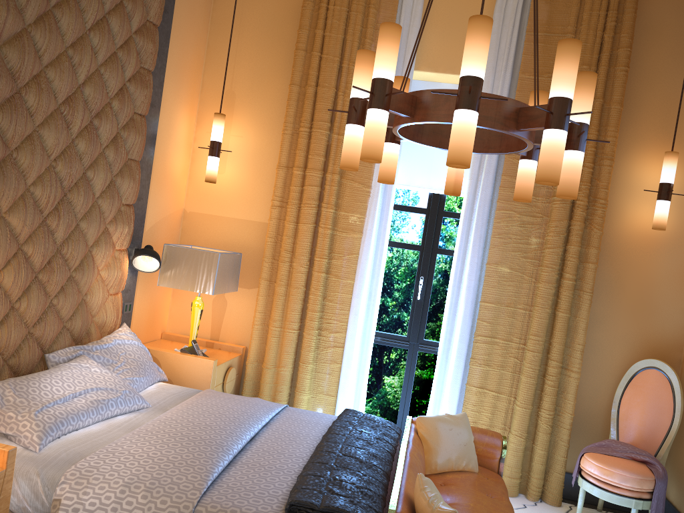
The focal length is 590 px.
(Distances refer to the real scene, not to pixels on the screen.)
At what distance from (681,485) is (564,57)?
3191 mm

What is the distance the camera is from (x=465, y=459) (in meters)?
3.43

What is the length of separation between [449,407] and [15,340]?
2.87m

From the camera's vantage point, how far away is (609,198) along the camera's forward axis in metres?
4.30

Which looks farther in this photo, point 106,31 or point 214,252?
point 214,252

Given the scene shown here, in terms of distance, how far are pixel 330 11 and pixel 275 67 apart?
0.62m

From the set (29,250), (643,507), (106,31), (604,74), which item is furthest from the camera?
(604,74)

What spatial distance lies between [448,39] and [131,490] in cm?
374

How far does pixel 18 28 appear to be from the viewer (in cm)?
267

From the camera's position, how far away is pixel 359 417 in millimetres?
3549

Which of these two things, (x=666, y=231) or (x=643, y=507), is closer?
(x=643, y=507)

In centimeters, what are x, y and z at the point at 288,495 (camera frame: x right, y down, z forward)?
(-22, 94, 245)

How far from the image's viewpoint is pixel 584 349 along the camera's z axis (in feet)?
14.2

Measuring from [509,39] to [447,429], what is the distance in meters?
2.78

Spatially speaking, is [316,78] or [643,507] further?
[316,78]

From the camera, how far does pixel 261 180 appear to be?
4720 millimetres

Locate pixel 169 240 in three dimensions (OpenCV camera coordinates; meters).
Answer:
(-1.36, -0.22, 4.67)

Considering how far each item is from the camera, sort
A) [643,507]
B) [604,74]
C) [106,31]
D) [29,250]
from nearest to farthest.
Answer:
1. [29,250]
2. [106,31]
3. [643,507]
4. [604,74]

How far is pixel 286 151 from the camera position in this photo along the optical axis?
449 cm

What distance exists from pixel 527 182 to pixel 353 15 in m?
2.26

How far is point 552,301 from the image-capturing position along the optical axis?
13.7ft

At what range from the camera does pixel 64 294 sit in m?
3.30

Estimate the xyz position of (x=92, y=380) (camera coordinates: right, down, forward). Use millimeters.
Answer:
(-1308, 584, 3105)
